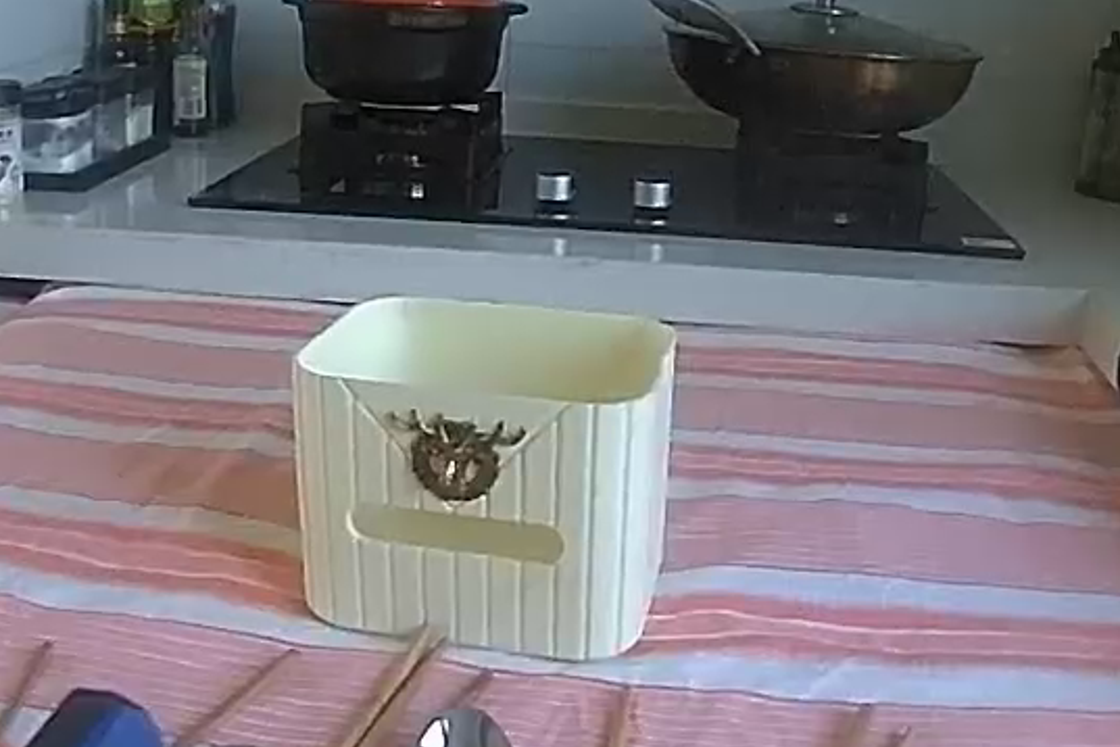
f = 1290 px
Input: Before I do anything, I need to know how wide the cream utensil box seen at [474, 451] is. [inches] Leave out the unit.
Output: 6.4
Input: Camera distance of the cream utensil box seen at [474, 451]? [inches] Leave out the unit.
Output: 20.9
